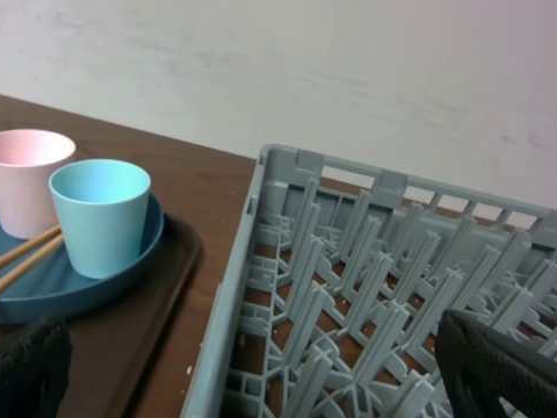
Does the pale pink cup lie within pixel columns width / 2 to width?
no
To get farther from the pale pink cup, which way should the gripper slide sideways in the camera's view, right or left?
right
Which side of the brown serving tray located at (x=116, y=331) do I nudge, left or right, so it ends up farther from the middle of the image?
right
